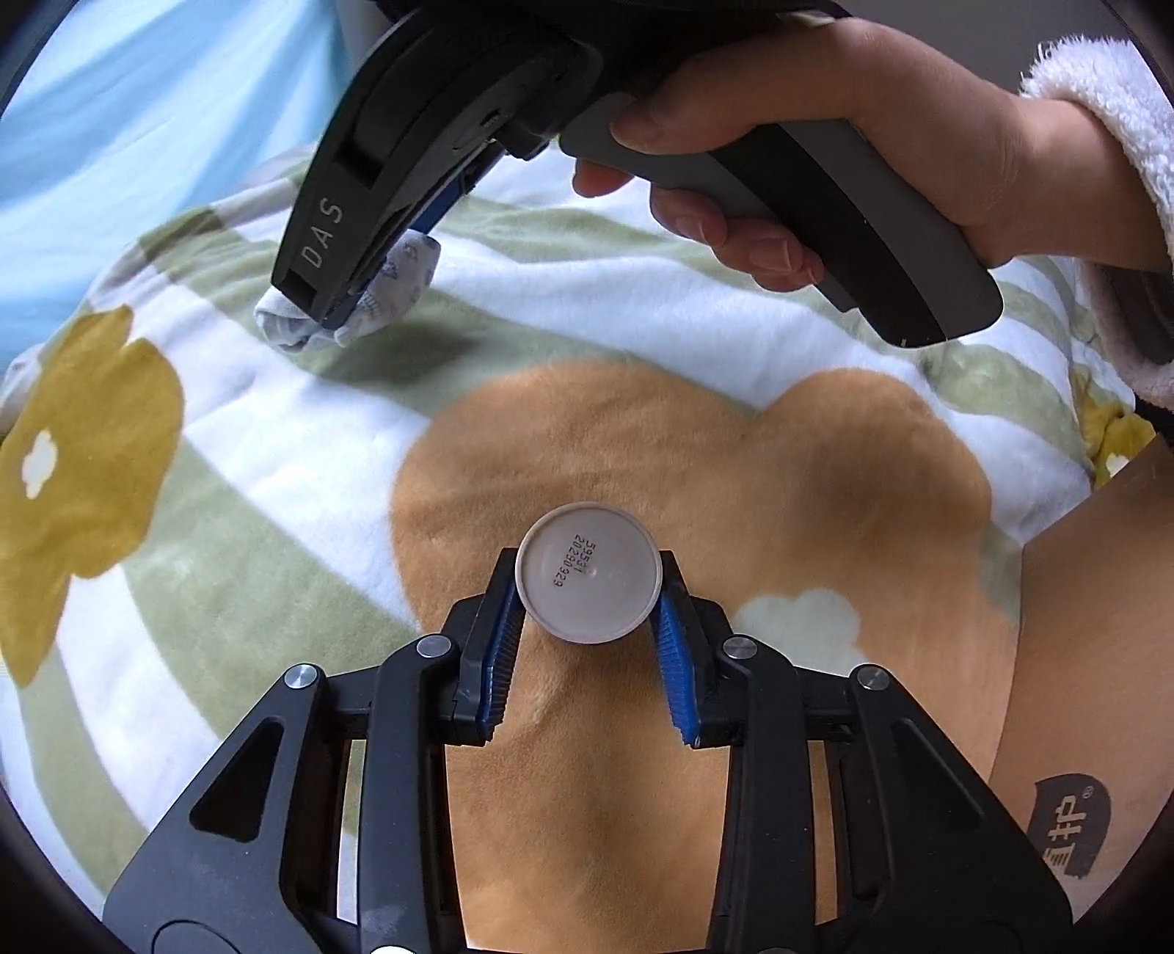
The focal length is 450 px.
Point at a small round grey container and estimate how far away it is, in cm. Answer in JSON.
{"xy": [587, 572], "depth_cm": 10.0}
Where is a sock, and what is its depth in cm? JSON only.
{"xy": [388, 293], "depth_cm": 15.6}
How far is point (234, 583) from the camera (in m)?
0.113
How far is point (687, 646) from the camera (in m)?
0.082
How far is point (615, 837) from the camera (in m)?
0.094
